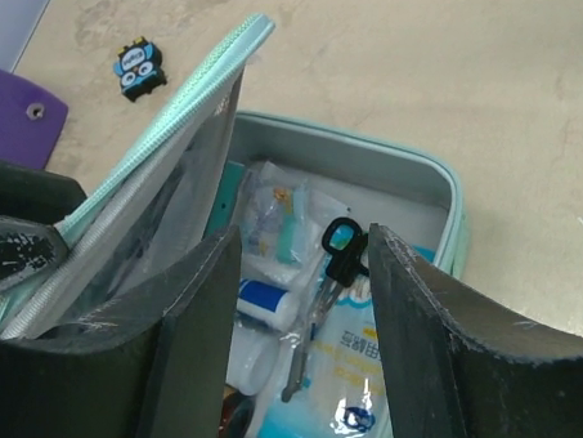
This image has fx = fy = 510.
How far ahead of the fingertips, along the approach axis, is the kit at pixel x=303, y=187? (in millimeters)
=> 181
